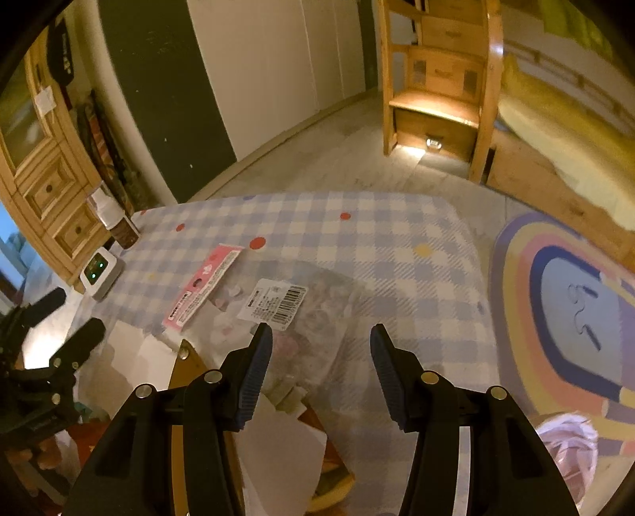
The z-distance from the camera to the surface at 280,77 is 40.3in.
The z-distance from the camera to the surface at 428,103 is 33.2in.
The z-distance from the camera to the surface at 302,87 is 46.9in.
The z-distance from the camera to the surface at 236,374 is 3.1in.
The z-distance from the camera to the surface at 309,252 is 7.7in.
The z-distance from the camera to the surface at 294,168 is 43.0in.
